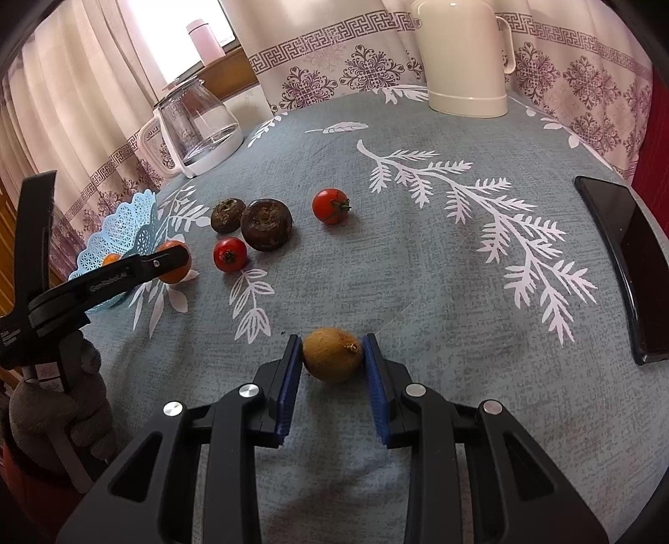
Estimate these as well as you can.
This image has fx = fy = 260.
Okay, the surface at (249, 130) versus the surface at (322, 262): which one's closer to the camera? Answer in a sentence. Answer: Of the surface at (322, 262) and the surface at (249, 130), the one nearer the lens is the surface at (322, 262).
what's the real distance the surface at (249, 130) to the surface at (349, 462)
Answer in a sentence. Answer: The distance of the surface at (249, 130) from the surface at (349, 462) is about 0.62 m.
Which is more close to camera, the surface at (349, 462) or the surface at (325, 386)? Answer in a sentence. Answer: Of the surface at (349, 462) and the surface at (325, 386), the one in front from the camera's view is the surface at (349, 462).
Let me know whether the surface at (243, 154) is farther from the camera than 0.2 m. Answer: Yes
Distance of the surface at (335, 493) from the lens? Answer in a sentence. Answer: Judging by eye, the surface at (335, 493) is 0.08 m from the camera.
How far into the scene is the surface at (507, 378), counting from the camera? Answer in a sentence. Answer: The z-distance from the camera to the surface at (507, 378) is 0.09 m.
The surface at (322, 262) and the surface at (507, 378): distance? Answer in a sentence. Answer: Going straight from the surface at (322, 262) to the surface at (507, 378) covers 0.13 m.
